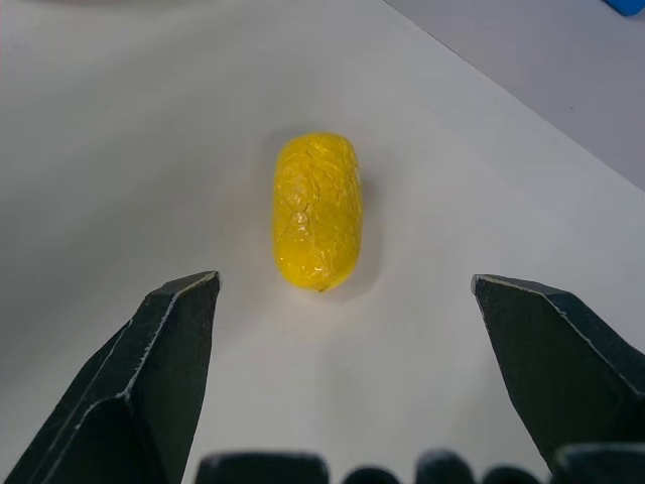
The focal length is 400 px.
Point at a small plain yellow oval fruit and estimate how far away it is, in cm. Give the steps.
Location: (315, 211)
Edge pixels: (314, 290), (321, 133)
Apparent size = sqrt((321 - 314)**2 + (290 - 133)**2) = 157 px
Actual size ~ 7.8 cm
Distance from the camera = focal length * actual size / apparent size = 400 * 7.8 / 157 = 19.9 cm
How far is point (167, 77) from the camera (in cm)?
24.2
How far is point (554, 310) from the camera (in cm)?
7.2
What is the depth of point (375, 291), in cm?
21.1
